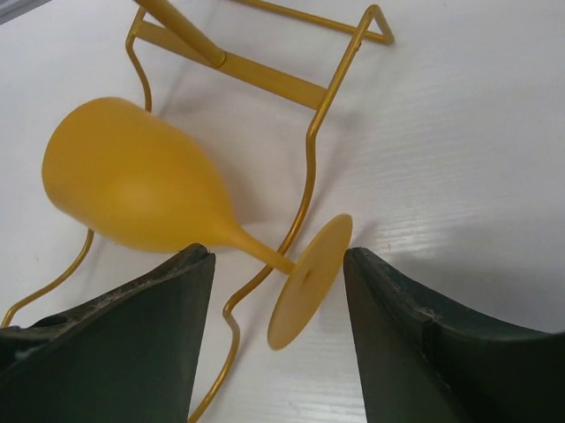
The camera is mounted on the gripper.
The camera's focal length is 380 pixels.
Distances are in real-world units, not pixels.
Question: Pixel 464,165 and pixel 16,33: distance? Reply in plain English.
Answer: Approximately 43.7cm.

Question: Pixel 455,334 and pixel 80,168: distance? Reply in plain English.
Answer: Approximately 19.9cm.

Question: Pixel 56,33 and pixel 439,114: distance? Reply in plain English.
Answer: Approximately 35.1cm.

Question: distance from camera to pixel 439,114? Reply in plain English.
Answer: That's 21.1cm.

